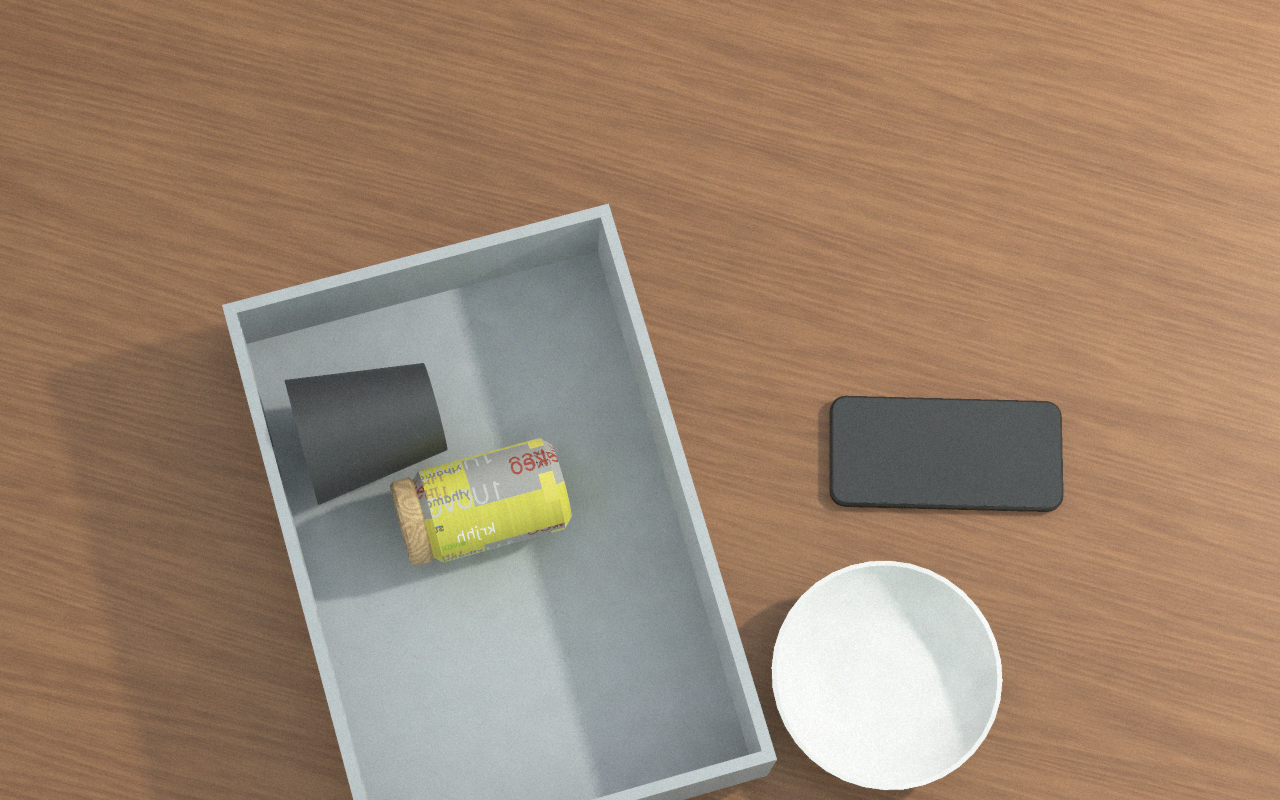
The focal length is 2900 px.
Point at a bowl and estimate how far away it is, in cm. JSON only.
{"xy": [886, 675], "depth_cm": 189.9}
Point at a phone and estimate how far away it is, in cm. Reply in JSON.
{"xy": [945, 453], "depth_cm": 193.6}
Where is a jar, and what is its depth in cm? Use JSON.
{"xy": [482, 502], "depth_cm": 185.7}
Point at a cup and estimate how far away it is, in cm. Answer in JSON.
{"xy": [364, 425], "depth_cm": 185.0}
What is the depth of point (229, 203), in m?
1.97
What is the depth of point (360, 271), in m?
1.88
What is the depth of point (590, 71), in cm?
200.5
